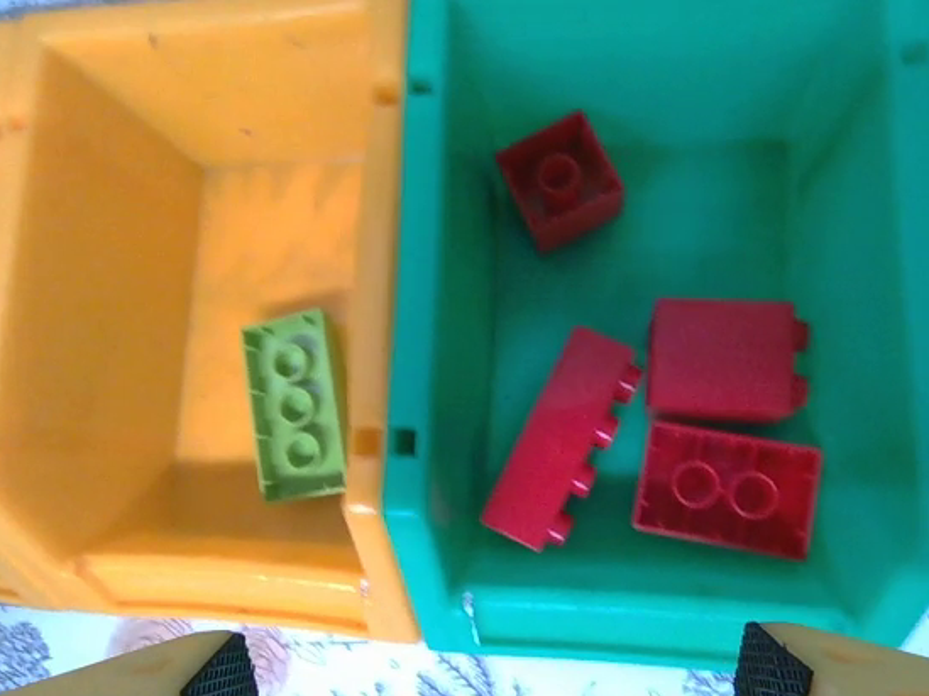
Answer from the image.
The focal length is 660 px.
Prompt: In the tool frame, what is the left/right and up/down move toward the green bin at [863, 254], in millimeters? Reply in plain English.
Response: You'd move 89 mm to the right and 38 mm up.

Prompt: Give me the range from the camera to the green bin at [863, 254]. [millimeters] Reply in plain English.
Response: It's about 156 mm away.

